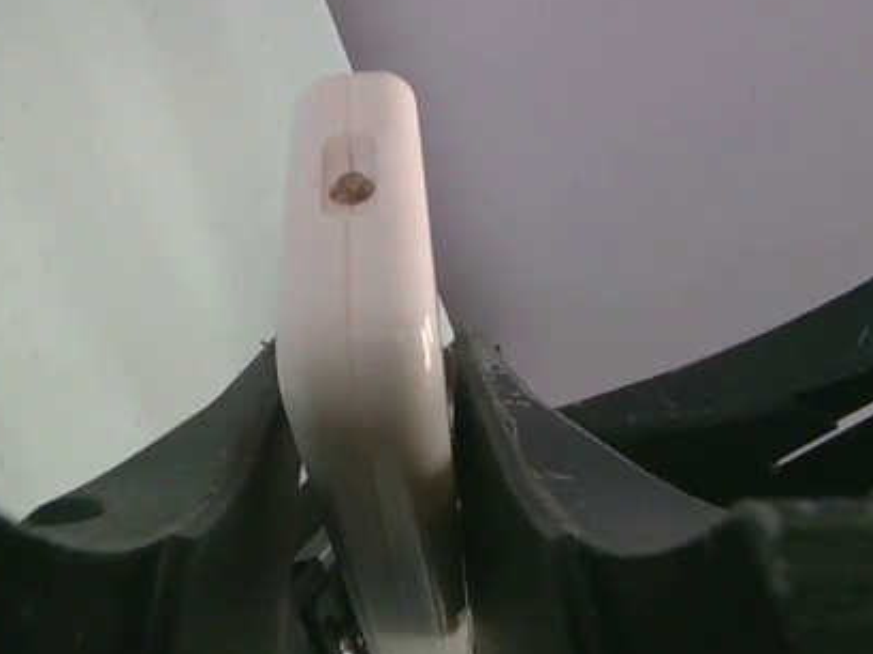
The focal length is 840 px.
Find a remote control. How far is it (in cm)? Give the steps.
Pixel: (363, 353)
Opposite edges: (283, 399), (447, 387)
Apparent span = sqrt((447 - 283)^2 + (399 - 387)^2) = 164 px
Physical span: about 1.7 cm
Distance = focal length * physical span / apparent span = 840 * 1.7 / 164 = 8.7 cm
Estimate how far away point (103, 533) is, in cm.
6.8
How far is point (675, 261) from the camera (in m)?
0.735
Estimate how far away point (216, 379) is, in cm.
47.0
